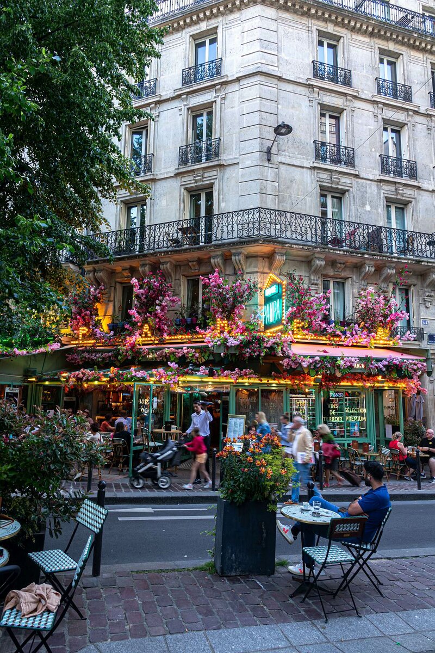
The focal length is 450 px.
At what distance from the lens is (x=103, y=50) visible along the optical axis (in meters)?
10.6

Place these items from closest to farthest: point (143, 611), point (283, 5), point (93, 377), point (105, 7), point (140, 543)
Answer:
point (143, 611) < point (140, 543) < point (105, 7) < point (93, 377) < point (283, 5)

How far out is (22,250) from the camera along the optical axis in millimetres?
8562

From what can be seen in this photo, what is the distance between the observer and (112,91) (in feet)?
41.8

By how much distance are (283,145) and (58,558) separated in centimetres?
1621

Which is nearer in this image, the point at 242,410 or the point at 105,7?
the point at 105,7

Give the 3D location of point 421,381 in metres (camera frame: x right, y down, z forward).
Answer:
(7.85, 2.13, 17.45)

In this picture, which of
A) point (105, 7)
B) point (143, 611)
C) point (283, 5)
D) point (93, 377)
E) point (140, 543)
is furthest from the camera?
point (283, 5)

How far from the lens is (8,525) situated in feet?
13.9

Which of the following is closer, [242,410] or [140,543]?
[140,543]

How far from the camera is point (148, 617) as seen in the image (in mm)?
4086

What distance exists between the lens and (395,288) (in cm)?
1778

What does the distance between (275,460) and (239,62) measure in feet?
56.5

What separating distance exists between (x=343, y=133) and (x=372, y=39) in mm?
4821

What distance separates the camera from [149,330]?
16.6 meters

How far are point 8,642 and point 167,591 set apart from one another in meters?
1.53

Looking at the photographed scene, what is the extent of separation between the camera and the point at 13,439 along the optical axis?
4.59 m

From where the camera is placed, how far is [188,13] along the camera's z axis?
18906 millimetres

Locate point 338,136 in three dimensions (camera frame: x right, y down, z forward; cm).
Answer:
(495, -777, 1852)

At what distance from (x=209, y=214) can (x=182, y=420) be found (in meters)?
7.94

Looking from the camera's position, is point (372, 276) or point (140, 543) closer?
point (140, 543)

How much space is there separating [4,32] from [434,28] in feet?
65.3

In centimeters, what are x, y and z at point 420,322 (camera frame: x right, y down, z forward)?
(803, -16, 1789)
